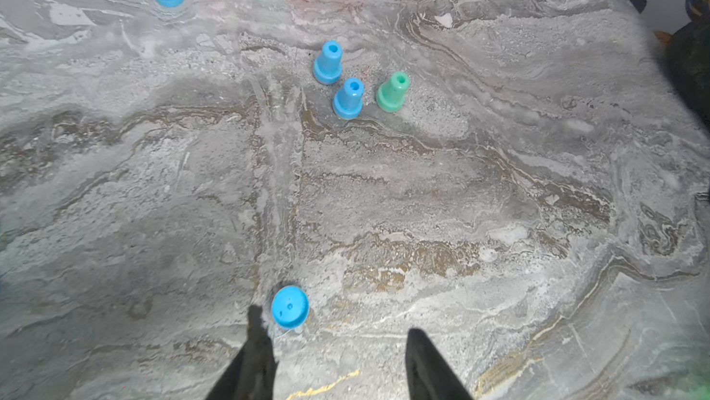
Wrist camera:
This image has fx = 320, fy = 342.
[request] The small blue stamp at (289, 306) is to the right of the end effector, true?
[reply] no
[request] Give the depth of the small blue stamp at (289, 306) relative to the camera. In cm, please.
[reply] 23.0 cm
